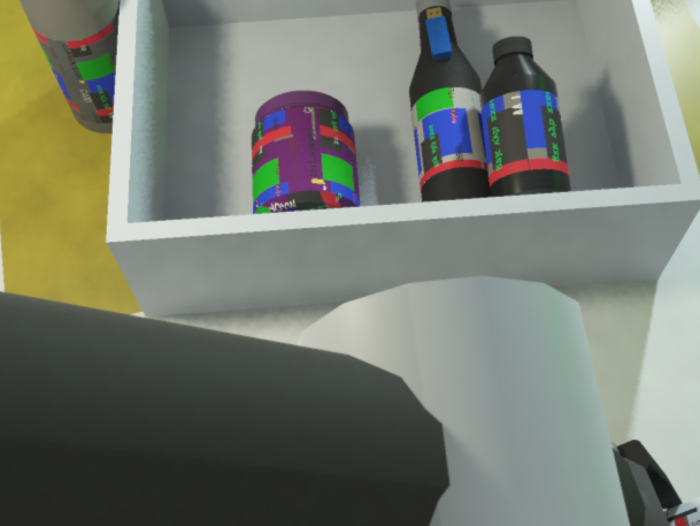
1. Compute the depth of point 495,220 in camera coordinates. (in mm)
It's roughly 636 mm from the lens.
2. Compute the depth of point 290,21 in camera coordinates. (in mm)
It's roughly 863 mm from the lens.
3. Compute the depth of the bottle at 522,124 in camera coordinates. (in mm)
It's roughly 678 mm from the lens.
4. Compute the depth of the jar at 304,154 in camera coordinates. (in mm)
It's roughly 697 mm from the lens.
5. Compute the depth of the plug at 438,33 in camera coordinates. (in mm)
It's roughly 771 mm from the lens.
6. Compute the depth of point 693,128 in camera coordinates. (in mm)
It's roughly 801 mm from the lens.
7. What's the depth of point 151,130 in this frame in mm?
The depth is 741 mm.
